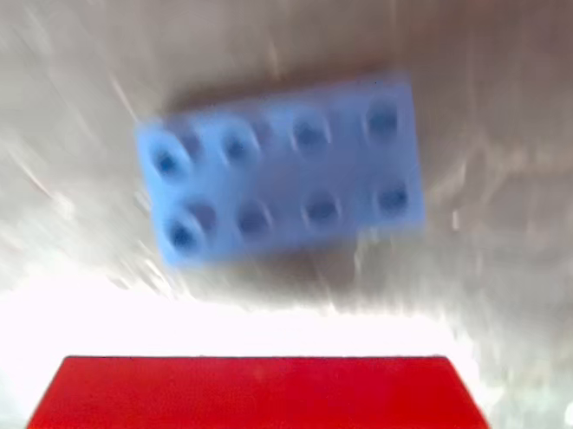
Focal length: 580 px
Length of the blue brick @ (286,171), in cm? 6.2
Can you tell how far the blue brick @ (286,171) is from the camera, in cm? 13.4
